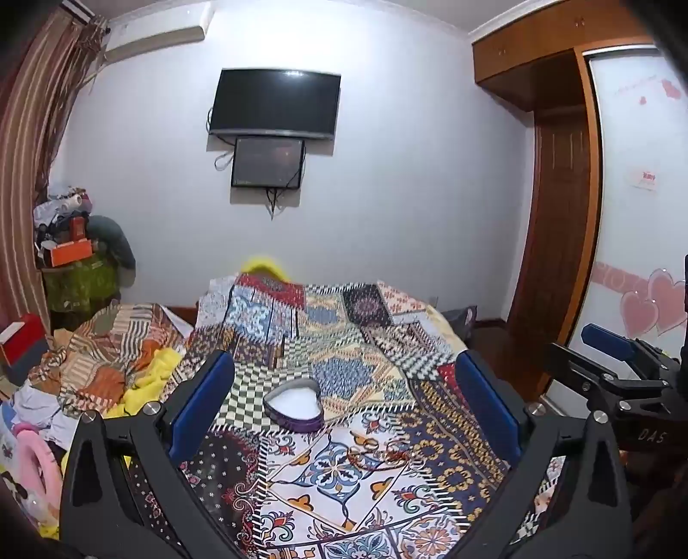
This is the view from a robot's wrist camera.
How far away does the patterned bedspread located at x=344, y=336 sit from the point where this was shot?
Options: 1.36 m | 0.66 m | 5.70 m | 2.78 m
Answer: 0.66 m
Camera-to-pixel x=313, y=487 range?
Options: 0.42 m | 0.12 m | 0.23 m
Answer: 0.23 m
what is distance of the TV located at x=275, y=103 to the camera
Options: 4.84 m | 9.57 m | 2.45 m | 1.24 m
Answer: 1.24 m
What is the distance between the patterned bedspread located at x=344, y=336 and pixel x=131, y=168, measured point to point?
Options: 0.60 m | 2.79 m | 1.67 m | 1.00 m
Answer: 1.67 m
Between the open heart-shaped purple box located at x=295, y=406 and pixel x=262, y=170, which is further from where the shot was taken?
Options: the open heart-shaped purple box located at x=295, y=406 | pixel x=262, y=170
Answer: pixel x=262, y=170
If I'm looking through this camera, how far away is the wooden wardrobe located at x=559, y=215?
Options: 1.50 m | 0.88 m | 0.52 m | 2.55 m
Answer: 1.50 m
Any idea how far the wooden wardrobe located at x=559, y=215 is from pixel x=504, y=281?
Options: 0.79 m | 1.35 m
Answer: 0.79 m
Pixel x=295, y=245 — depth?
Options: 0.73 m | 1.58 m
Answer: 1.58 m
